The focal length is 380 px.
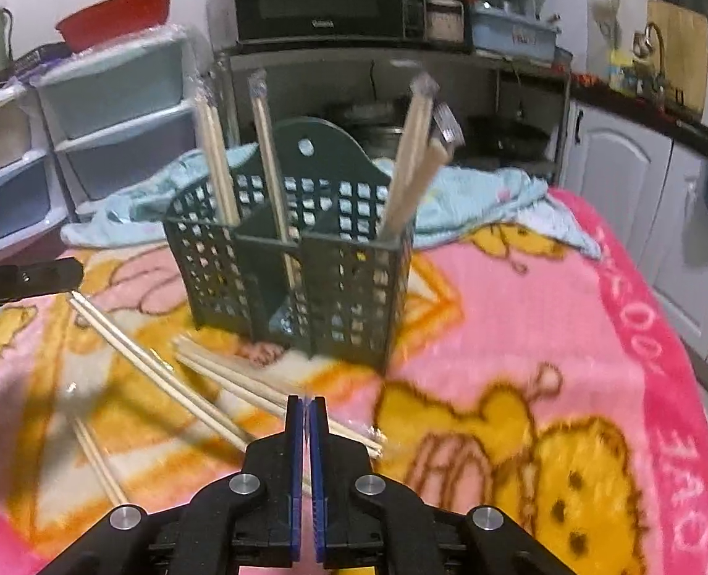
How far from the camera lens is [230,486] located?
7.3 cm

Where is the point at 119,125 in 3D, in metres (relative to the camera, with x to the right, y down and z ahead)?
(-0.468, -0.348, 0.623)

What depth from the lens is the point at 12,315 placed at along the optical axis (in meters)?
0.33

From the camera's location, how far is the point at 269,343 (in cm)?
30.0

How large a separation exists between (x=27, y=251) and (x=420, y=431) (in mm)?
924

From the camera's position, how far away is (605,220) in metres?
1.16

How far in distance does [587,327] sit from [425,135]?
0.24 meters

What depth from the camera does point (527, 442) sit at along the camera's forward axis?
0.23 meters

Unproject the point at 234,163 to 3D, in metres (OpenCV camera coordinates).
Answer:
(-0.182, -0.198, 0.553)

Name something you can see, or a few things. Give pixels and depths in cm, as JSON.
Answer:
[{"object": "shorter length", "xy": [100, 459], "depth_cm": 19.8}, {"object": "crumpled pale blue cloth", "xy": [488, 188], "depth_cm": 51.9}, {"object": "pink blanket", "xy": [618, 404], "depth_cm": 24.1}, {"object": "dark green basket", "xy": [290, 274], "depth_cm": 25.4}]

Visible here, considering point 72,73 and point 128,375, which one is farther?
point 72,73

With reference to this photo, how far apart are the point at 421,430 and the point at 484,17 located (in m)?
1.16

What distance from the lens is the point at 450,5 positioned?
2.548 feet

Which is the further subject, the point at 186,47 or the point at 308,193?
the point at 186,47

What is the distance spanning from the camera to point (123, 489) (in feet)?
0.61

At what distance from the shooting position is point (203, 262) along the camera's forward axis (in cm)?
27.3

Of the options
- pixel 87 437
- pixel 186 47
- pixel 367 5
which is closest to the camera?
pixel 87 437

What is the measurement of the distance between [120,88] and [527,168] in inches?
48.46
